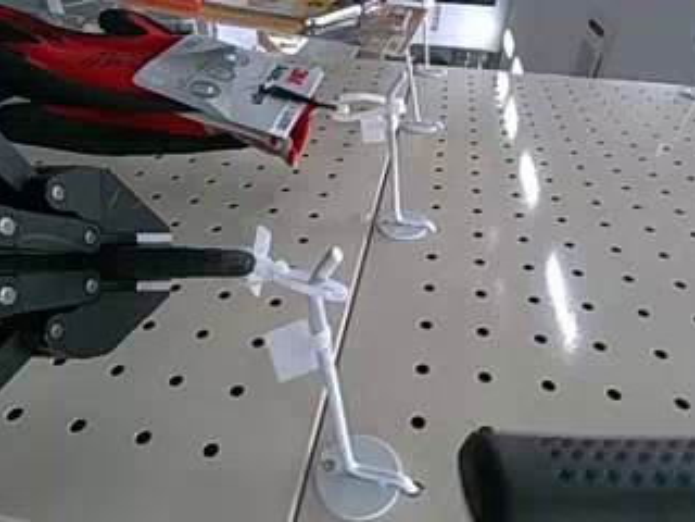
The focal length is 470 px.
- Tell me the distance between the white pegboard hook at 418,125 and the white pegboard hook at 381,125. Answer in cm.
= 18.7
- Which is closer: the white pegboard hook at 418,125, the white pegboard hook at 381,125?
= white pegboard hook at 381,125
